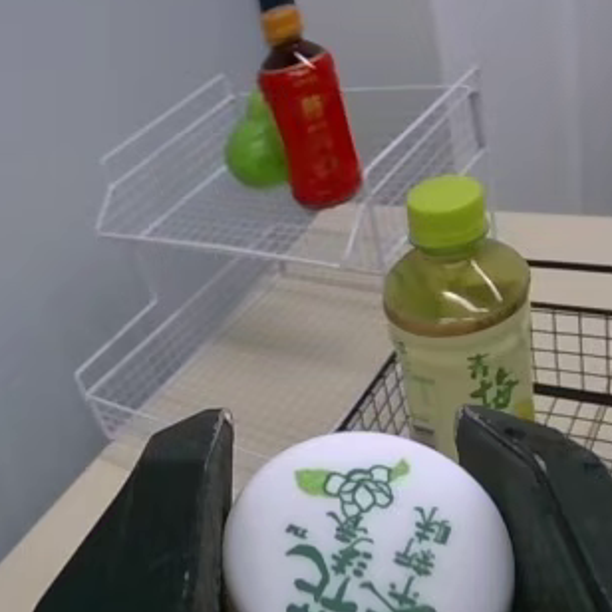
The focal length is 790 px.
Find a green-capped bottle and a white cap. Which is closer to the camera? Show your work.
Green-capped bottle: at (456, 297), depth ≈ 30.8 cm
White cap: at (366, 553), depth ≈ 7.6 cm
Depths: 7.6 < 30.8
Closer: white cap
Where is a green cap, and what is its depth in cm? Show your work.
Location: (446, 205)
Endpoints: (407, 215), (485, 209)
Apparent size = √((485 − 407)² + (215 − 209)²) = 78 px
Physical size ≈ 2.9 cm
Distance from the camera = focal length × physical size / apparent size = 790 × 2.9 / 78 = 29.4 cm
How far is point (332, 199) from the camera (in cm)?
62.7
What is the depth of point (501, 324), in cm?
30.7
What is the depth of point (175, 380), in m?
0.761
